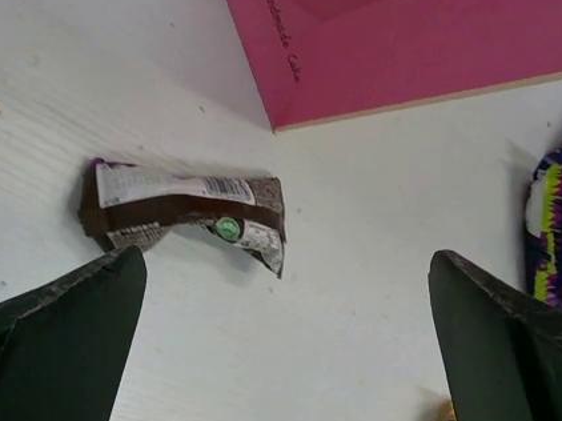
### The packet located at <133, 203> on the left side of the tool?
yes

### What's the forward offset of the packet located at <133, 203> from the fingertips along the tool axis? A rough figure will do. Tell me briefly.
Approx. 7 cm.

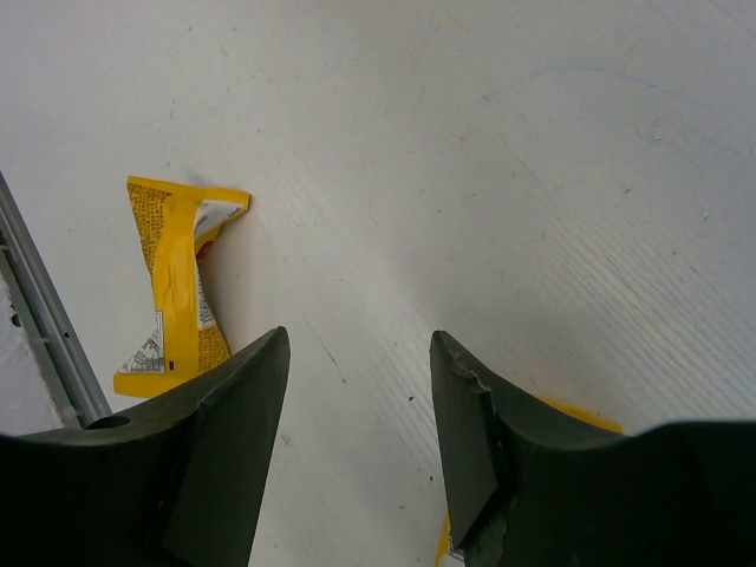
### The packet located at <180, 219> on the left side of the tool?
yes

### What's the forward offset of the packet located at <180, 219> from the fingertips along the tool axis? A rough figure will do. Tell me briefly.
Approx. 10 cm.

